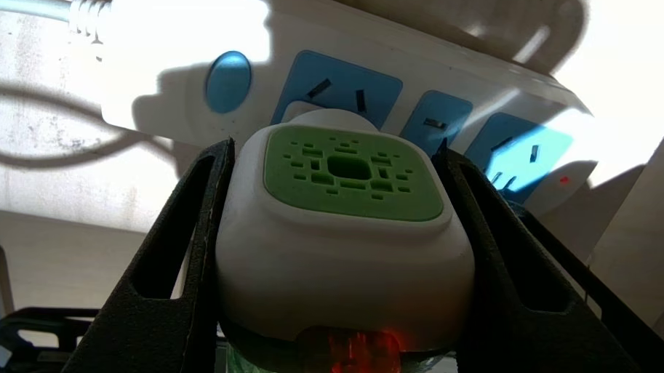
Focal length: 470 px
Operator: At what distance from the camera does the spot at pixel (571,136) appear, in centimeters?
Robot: ~17.0 centimeters.
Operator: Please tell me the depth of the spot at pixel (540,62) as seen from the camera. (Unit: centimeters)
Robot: ~17.0 centimeters.
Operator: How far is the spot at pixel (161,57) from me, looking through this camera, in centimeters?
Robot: ~13.8 centimeters.
